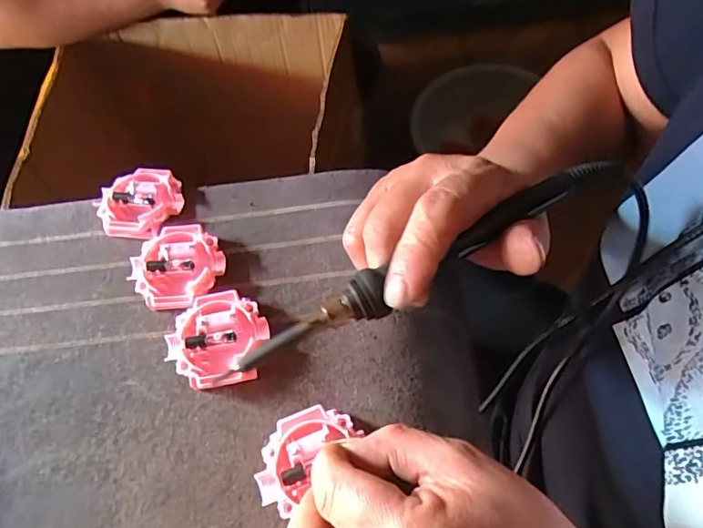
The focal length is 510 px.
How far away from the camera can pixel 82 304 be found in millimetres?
311

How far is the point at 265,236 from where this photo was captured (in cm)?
32.3

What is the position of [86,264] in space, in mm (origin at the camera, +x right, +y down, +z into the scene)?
(-168, 0, 324)

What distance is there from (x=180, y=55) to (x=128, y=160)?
18.5cm

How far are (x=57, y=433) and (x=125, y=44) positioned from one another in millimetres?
609

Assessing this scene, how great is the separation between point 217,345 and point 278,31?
54.4cm

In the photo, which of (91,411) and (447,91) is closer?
(91,411)

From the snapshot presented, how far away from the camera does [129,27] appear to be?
0.69 m

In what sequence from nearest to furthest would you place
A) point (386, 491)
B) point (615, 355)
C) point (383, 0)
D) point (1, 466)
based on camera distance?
point (386, 491), point (1, 466), point (615, 355), point (383, 0)

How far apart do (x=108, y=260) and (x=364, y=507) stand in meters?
0.23

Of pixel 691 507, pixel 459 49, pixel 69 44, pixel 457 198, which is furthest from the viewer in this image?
pixel 459 49

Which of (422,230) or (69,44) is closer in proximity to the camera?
(422,230)

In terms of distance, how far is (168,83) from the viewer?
757 mm

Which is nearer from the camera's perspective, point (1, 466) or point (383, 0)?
point (1, 466)

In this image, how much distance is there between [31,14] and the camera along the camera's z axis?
0.64m

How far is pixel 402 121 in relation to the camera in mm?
1137

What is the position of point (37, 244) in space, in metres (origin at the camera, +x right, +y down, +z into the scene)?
(-0.205, -0.013, 0.334)

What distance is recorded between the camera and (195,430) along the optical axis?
27.1cm

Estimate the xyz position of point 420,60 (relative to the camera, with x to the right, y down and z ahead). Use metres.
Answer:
(0.179, -0.529, 1.328)

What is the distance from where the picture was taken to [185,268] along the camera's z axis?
0.996 ft

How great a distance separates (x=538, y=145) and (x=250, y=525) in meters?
0.28

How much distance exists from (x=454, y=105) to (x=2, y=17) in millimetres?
841

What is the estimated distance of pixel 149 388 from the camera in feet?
0.93
